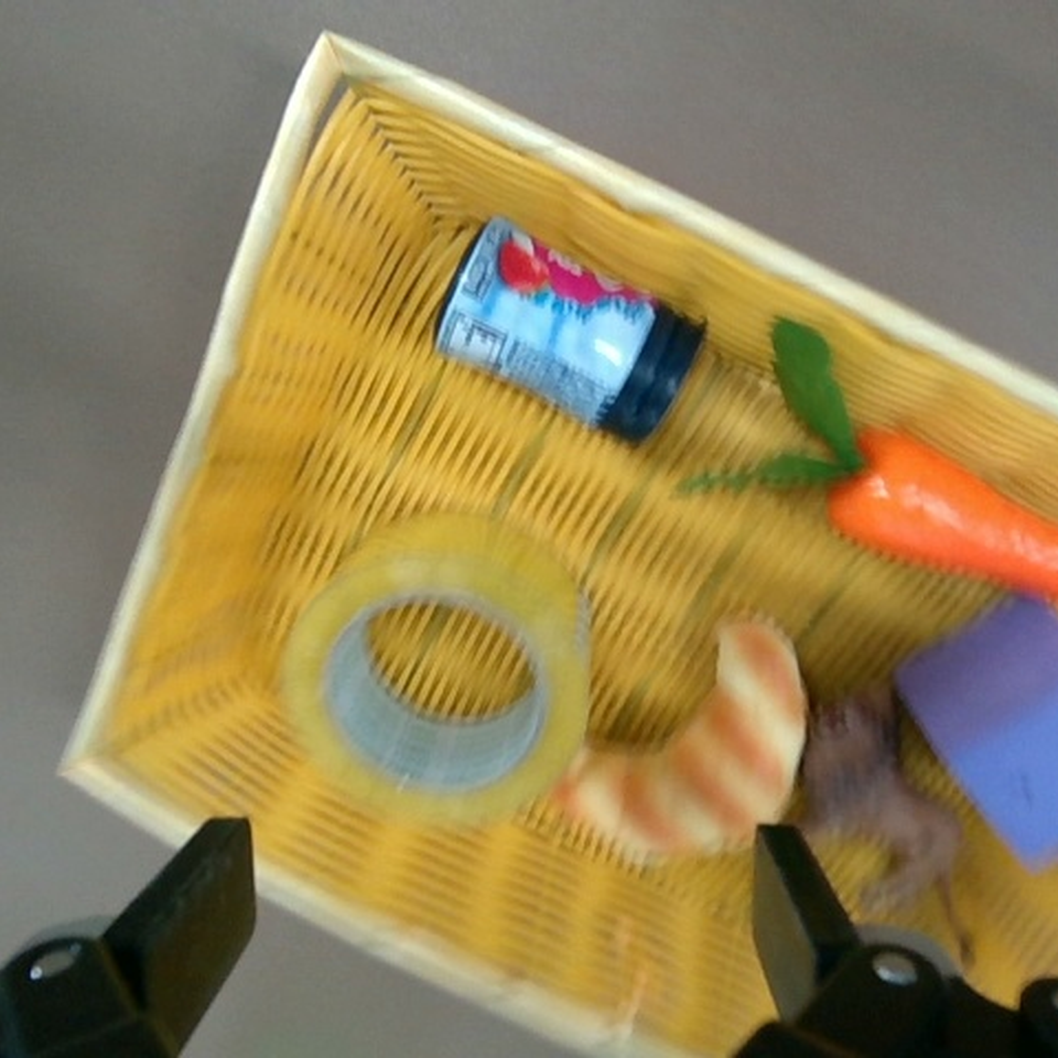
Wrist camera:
How wide is the tape, for grasping purposes? Answer in centimeters.
11 cm
